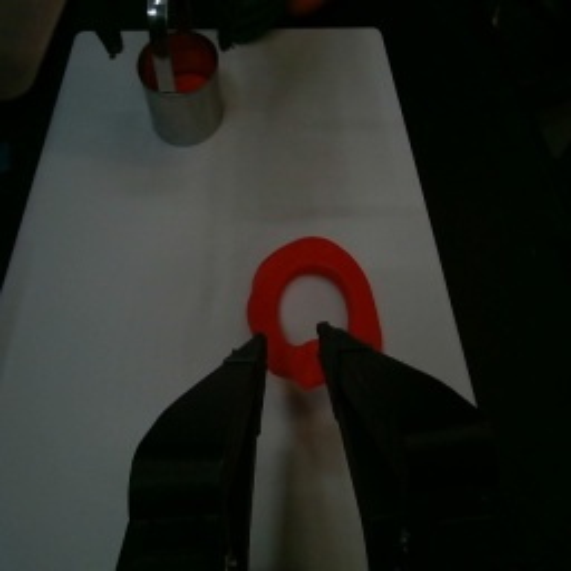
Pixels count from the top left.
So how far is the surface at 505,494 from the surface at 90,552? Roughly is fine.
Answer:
7 in
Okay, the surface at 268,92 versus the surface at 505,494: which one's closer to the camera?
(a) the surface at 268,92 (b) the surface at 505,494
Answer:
b
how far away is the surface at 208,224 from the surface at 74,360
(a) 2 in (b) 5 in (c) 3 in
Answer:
c
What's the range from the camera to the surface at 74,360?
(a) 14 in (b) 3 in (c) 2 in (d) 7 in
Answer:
d
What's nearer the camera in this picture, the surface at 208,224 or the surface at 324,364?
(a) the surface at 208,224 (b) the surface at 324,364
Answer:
b
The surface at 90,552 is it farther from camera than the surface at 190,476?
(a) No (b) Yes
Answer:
b
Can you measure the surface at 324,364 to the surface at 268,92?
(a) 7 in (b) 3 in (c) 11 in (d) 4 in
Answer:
a
